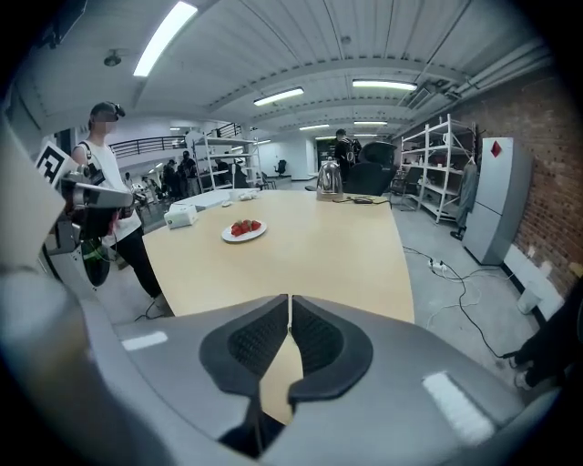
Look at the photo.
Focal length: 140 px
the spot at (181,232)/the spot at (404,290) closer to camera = the spot at (404,290)
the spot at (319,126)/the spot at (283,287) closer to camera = the spot at (283,287)
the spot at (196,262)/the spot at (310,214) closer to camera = the spot at (196,262)
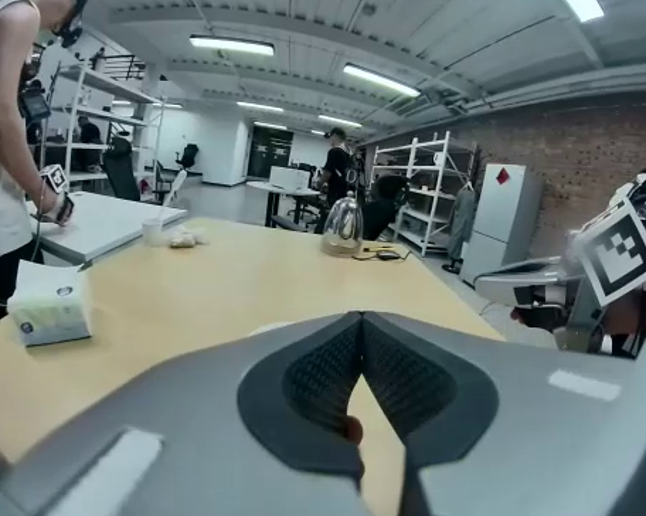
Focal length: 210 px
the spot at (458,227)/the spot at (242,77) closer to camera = the spot at (458,227)
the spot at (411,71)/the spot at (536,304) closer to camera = the spot at (536,304)
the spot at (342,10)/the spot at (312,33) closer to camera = the spot at (342,10)
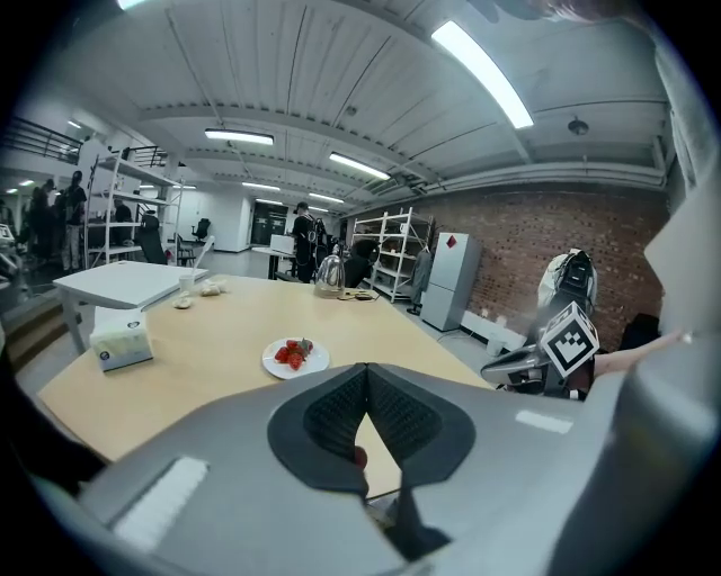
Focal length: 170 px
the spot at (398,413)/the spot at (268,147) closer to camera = the spot at (398,413)
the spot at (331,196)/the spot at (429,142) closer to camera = the spot at (429,142)
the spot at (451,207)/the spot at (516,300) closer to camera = the spot at (516,300)
